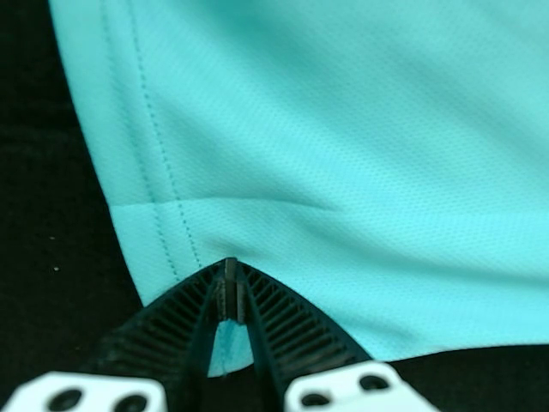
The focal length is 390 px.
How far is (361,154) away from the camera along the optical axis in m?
0.120

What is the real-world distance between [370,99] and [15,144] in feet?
0.370

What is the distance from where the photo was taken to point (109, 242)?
12.9cm

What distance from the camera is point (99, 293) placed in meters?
0.133

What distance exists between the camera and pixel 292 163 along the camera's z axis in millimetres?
118

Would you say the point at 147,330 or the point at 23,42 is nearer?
the point at 147,330

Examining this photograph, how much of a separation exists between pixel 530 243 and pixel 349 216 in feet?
0.193

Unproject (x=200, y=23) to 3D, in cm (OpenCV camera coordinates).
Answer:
(-1.9, -5.1, 11.4)

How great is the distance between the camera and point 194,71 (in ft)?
0.373

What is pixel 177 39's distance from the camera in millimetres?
113

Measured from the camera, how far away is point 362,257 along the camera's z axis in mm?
124

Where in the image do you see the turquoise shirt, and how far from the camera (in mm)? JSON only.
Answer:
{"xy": [343, 146], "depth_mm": 120}

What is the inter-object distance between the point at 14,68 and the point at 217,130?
69 mm

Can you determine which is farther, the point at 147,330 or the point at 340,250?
the point at 340,250

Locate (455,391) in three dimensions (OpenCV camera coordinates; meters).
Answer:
(0.071, 0.071, 0.145)

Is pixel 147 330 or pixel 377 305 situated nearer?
pixel 147 330

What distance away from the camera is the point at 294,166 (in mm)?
118

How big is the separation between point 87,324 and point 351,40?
0.125 meters
